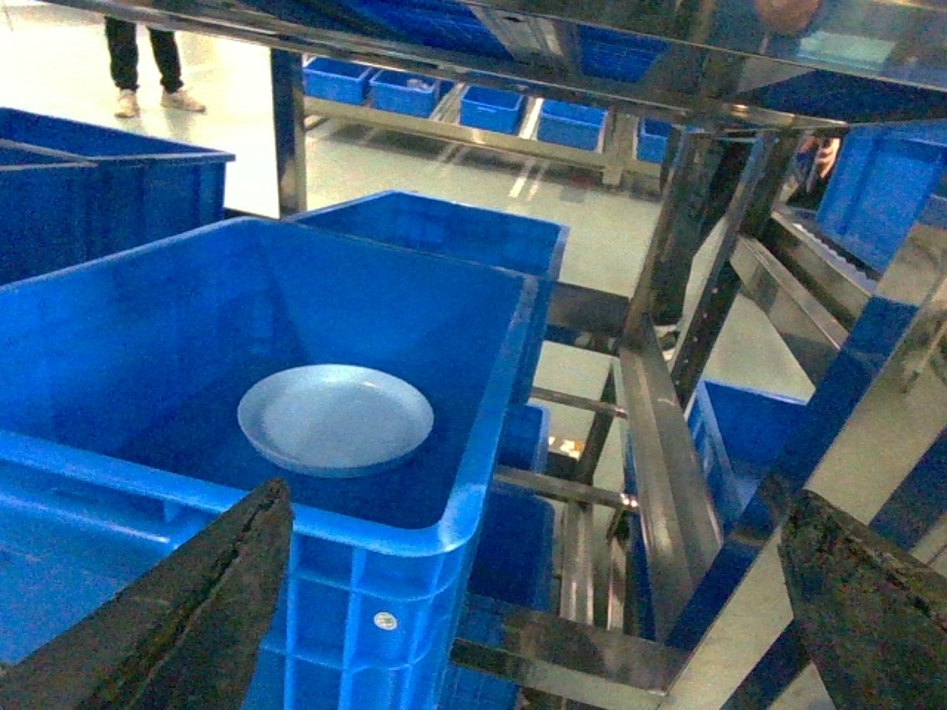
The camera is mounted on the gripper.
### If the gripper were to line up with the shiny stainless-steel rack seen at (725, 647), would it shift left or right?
Right.

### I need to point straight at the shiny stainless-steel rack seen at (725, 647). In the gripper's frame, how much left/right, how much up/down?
Right by 5.2 in, down by 9.5 in.

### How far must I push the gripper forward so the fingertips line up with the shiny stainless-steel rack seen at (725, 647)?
5.5 in.

